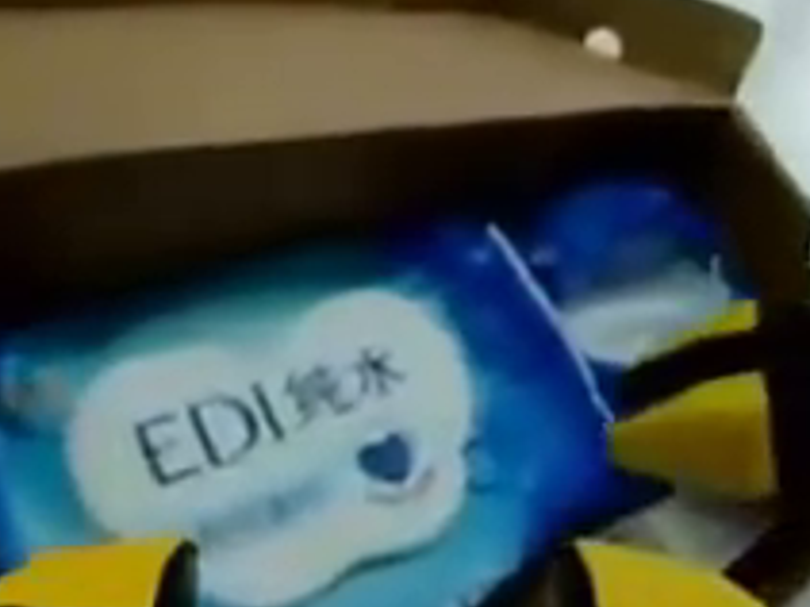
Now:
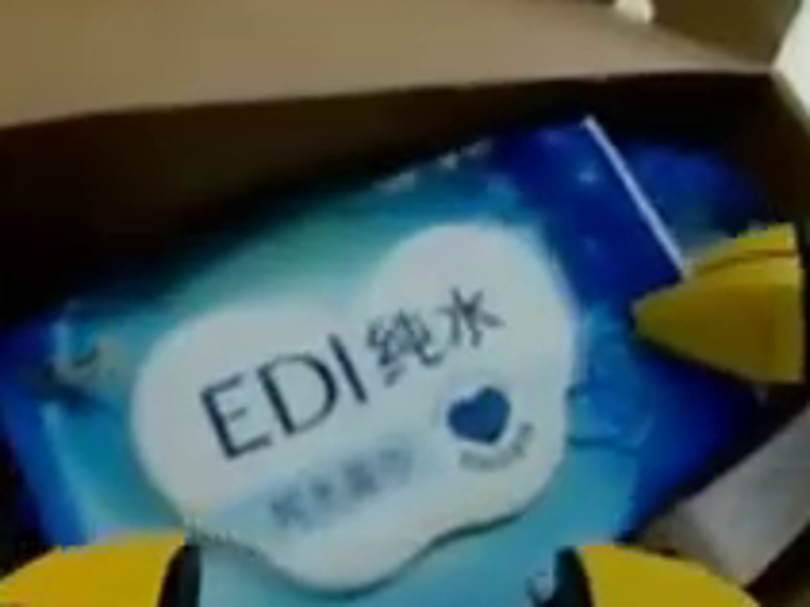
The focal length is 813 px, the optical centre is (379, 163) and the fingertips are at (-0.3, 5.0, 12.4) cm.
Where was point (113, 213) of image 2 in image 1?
[93, 249]
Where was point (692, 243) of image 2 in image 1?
[654, 277]
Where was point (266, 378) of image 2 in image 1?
[195, 415]
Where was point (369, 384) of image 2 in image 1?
[287, 425]
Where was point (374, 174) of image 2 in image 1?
[344, 215]
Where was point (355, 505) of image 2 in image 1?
[273, 534]
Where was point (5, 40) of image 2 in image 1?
[7, 86]
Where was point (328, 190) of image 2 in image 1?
[294, 232]
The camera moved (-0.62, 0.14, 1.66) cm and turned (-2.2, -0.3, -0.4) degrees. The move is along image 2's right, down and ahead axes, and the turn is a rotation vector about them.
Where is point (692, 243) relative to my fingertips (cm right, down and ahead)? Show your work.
Same point in image 1: (654, 277)
Lens distortion: too large to triangulate
Depth ≈ 24.8 cm
Right of the camera ≈ 10.1 cm
Down from the camera ≈ 2.6 cm
Offset = (right, down, depth) - fingertips = (10.1, 2.6, 24.8) - (-0.3, 5.0, 12.4) = (10.4, -2.4, 12.4) cm
Would closing now pinch that exact spot? no
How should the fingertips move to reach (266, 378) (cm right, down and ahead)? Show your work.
Same point in image 1: (195, 415)
Lens distortion: too large to triangulate
Depth ≈ 17.4 cm
Right of the camera = (x - centre x) * depth / focal length = (266 - 379) * 17.4 / 813 = -2.4 cm
Down from the camera = (y - centre y) * depth / focal length = (378 - 163) * 17.4 / 813 = 4.6 cm
Offset = (right, down, depth) - fingertips = (-2.4, 4.6, 17.4) - (-0.3, 5.0, 12.4) = (-2.1, -0.4, 5.0) cm
Would closing now pinch that exact spot? no
